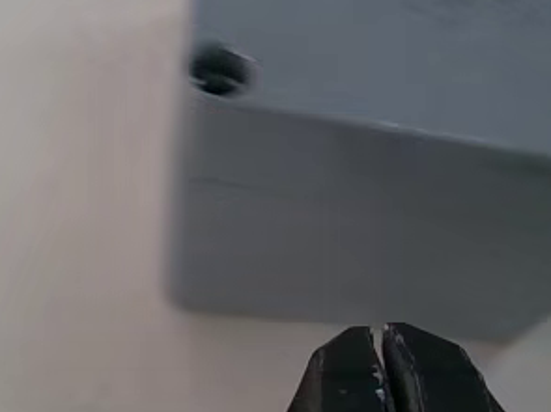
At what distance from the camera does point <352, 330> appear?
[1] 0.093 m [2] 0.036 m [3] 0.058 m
[1] 0.093 m
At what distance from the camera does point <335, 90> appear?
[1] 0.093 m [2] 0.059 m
[1] 0.093 m
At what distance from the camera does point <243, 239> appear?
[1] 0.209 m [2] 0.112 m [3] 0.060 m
[2] 0.112 m
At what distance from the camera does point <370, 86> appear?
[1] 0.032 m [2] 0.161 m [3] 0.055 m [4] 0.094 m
[4] 0.094 m
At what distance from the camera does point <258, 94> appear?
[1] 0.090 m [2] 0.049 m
[1] 0.090 m
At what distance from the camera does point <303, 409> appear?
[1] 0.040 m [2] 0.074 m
[2] 0.074 m
